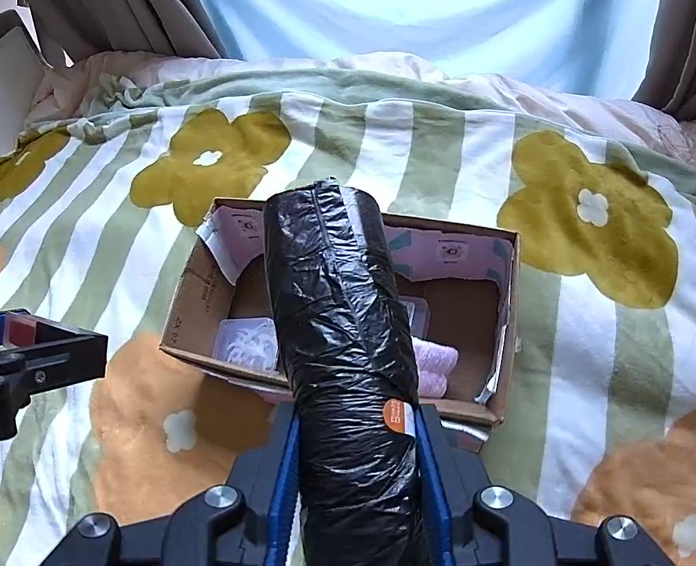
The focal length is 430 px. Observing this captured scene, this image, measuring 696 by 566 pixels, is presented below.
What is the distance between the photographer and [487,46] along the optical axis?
32.44 inches

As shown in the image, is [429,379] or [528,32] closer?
[429,379]

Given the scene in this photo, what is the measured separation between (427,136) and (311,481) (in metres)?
0.560

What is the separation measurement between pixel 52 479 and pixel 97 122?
738 millimetres

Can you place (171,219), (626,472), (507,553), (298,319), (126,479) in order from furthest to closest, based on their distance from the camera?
(171,219), (126,479), (626,472), (298,319), (507,553)

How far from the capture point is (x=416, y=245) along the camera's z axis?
1.304ft

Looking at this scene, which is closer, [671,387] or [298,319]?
[298,319]

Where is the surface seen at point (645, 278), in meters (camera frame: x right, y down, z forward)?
(0.347, -0.011, 0.409)

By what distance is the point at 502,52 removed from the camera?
82.1 centimetres

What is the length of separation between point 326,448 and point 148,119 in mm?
840

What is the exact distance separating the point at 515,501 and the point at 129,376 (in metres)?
0.486

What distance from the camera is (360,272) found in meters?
0.120

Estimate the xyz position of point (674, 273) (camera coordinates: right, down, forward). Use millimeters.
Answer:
(381, -18, 390)

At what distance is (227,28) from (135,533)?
3.764ft

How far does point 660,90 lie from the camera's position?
576 millimetres

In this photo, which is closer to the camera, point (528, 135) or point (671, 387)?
point (671, 387)

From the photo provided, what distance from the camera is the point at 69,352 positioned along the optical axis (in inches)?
5.69

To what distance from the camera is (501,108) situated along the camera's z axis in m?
0.578

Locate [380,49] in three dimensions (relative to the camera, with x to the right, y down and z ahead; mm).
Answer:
(76, -560, 905)

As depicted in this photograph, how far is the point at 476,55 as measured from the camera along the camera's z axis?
0.847 metres

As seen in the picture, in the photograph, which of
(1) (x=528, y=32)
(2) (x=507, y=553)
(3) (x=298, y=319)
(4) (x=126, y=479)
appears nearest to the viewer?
(2) (x=507, y=553)

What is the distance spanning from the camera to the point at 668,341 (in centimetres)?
34.8

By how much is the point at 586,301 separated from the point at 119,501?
541mm
